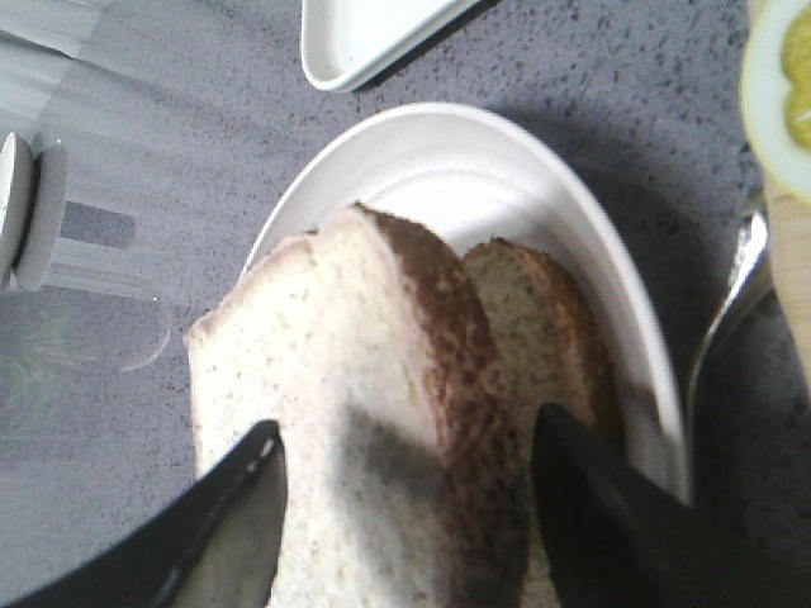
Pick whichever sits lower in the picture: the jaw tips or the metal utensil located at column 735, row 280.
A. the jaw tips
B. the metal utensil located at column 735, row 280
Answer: A
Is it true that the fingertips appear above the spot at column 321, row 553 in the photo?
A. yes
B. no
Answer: A
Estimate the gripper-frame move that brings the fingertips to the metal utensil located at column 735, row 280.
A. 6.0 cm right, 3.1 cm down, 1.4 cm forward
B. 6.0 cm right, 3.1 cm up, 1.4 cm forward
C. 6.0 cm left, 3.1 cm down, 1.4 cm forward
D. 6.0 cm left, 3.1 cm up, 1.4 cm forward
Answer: B
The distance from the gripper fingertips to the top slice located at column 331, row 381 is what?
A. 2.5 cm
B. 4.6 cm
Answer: A
